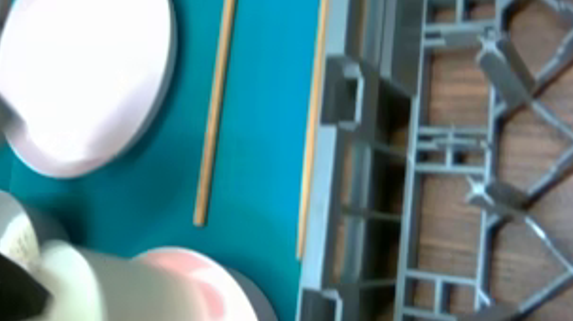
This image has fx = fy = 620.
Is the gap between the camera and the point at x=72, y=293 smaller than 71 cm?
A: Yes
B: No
A: Yes
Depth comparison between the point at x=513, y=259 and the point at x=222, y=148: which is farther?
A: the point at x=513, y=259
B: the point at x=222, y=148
B: the point at x=222, y=148
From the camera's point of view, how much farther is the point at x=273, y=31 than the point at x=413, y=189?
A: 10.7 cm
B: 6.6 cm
B: 6.6 cm
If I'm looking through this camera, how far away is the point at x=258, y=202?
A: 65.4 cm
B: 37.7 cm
B: 37.7 cm
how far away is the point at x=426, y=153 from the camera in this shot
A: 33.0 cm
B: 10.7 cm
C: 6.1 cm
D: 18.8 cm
A: 33.0 cm
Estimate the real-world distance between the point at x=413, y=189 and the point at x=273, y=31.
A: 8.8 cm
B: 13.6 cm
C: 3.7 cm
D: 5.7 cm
B: 13.6 cm
